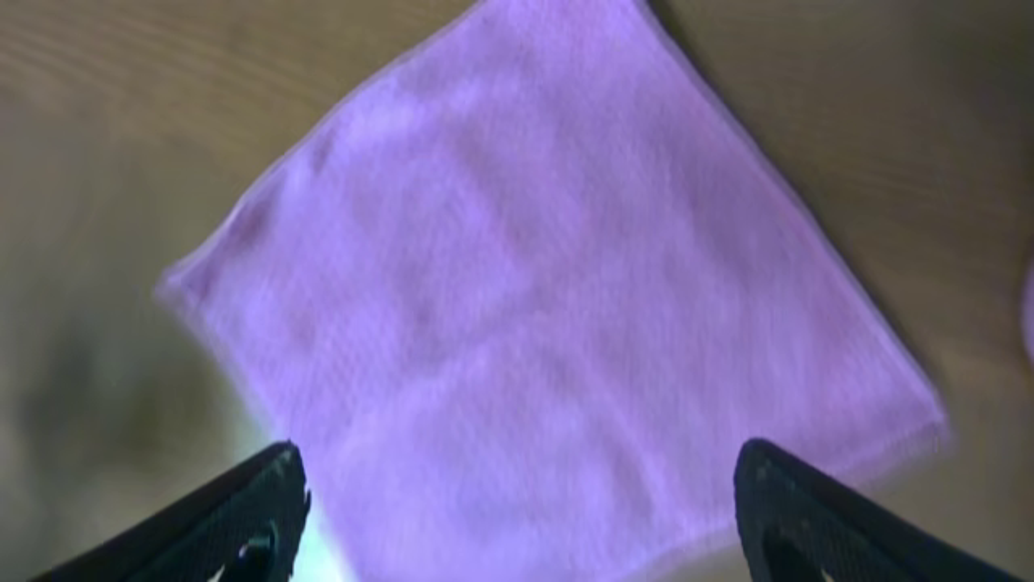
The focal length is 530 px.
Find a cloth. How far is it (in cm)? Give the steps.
Position in the image: (522, 298)
Endpoints: (315, 499), (776, 177)
Apparent size = √((776 − 315)² + (499 − 177)²) = 562 px
Real size ≈ 30.6 cm
Depth = focal length × real size / apparent size = 530 × 30.6 / 562 = 28.9 cm
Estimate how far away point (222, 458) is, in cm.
31.2
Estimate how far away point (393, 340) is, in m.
0.29
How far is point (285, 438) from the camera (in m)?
0.30
